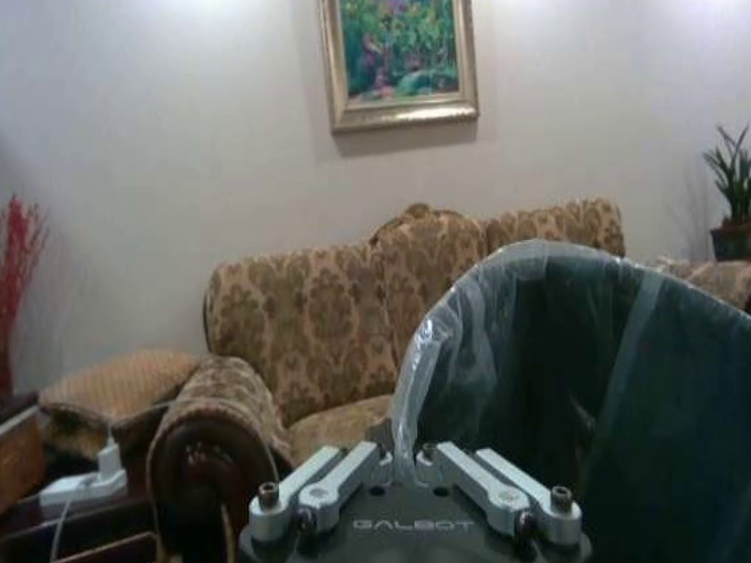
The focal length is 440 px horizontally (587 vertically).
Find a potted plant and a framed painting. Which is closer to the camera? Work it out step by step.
Potted plant: pixel (744, 195), depth ≈ 250.3 cm
Framed painting: pixel (398, 40), depth ≈ 221.1 cm
Compare the depths: 221.1 < 250.3
Closer: framed painting
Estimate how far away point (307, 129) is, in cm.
212.1
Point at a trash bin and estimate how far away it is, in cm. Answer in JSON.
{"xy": [640, 424], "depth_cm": 29.1}
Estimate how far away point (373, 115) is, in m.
2.191
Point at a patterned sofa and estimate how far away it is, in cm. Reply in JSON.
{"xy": [331, 321], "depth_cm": 182.9}
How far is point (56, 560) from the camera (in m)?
1.167
